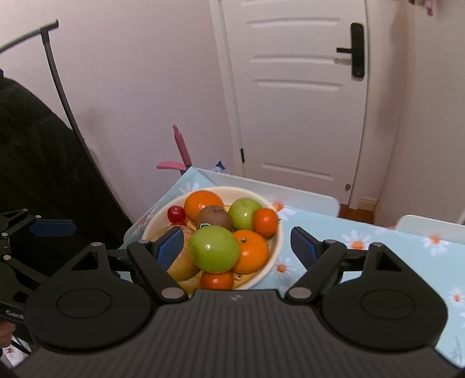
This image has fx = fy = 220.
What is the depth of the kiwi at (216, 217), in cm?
28.9
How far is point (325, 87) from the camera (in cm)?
95.8
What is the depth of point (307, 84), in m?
1.00
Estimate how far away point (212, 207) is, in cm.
28.2
